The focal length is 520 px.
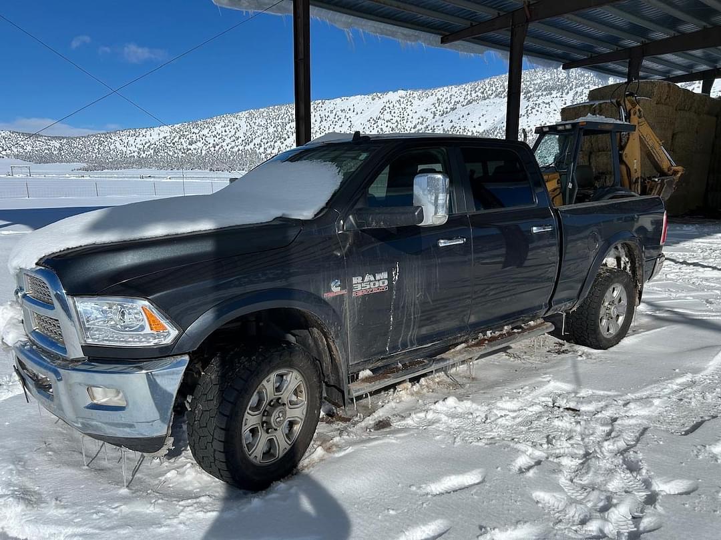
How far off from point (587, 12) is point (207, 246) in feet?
41.8

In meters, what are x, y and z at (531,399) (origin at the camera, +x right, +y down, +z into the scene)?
(1.21, 0.91, 3.65)

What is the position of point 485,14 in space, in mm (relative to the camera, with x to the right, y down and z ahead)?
(2825, -5779, 11648)

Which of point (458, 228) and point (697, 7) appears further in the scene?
point (697, 7)

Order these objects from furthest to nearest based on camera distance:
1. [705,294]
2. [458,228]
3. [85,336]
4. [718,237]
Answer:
[718,237], [705,294], [458,228], [85,336]

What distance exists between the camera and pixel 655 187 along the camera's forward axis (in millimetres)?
10047

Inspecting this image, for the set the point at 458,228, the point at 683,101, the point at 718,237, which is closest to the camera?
the point at 458,228

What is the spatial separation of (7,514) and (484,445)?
244 cm

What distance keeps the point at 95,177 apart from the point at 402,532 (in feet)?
167

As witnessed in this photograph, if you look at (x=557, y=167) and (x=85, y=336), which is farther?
(x=557, y=167)

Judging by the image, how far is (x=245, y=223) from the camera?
2.76 m

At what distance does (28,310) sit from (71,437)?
934mm

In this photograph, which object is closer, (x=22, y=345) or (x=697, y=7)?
(x=22, y=345)

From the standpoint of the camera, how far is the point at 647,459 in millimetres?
2854

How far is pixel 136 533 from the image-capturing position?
228 cm

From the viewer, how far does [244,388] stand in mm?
2473

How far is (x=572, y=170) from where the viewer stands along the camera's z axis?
21.9 ft

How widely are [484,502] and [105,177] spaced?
50444 mm

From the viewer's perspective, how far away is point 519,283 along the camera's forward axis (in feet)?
12.7

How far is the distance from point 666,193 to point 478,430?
30.8 feet

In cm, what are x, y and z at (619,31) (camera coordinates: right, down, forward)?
(667, -616, 1331)

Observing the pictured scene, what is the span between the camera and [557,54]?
15.5m

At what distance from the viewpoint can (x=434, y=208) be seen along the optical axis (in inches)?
111
